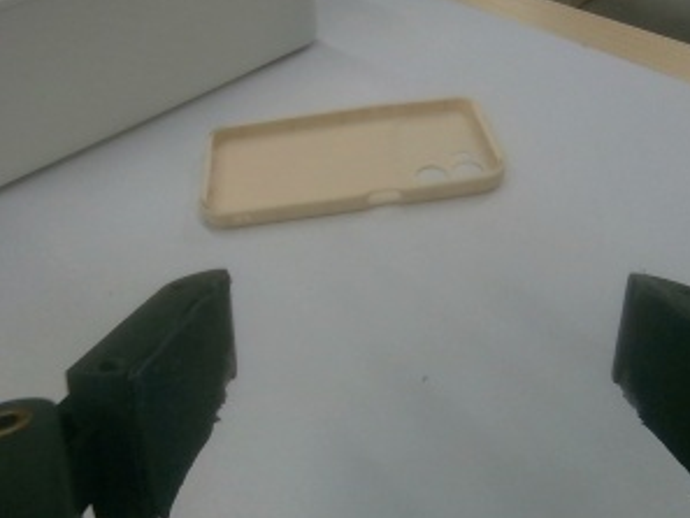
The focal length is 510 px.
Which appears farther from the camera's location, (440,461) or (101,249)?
(101,249)

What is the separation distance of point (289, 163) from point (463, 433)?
0.596ft

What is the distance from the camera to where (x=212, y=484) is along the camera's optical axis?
0.619 ft

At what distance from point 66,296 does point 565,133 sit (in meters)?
0.284

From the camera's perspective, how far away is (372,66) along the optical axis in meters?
0.361

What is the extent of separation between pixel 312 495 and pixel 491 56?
308 millimetres

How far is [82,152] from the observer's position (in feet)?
1.075

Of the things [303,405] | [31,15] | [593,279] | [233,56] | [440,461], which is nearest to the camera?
[440,461]

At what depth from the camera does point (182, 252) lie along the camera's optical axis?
0.265 meters

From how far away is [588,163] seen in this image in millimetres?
273

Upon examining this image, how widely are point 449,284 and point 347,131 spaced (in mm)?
130

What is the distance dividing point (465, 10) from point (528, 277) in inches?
10.63

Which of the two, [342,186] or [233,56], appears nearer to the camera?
[342,186]

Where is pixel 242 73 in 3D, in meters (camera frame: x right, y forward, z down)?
(-0.072, 0.363, -0.131)

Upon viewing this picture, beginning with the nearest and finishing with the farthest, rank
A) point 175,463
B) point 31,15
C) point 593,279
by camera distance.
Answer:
point 175,463 < point 593,279 < point 31,15

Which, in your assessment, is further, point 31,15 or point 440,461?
point 31,15

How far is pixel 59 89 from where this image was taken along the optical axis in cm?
29.5

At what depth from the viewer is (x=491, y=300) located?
0.225 metres

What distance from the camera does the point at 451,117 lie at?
0.312 meters

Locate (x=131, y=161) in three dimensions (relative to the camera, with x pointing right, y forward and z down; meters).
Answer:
(-0.130, 0.317, -0.060)

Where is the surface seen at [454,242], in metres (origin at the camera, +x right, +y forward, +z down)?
(0.055, 0.249, -0.008)

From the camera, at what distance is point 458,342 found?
0.702 ft

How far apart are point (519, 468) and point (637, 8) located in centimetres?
207.6
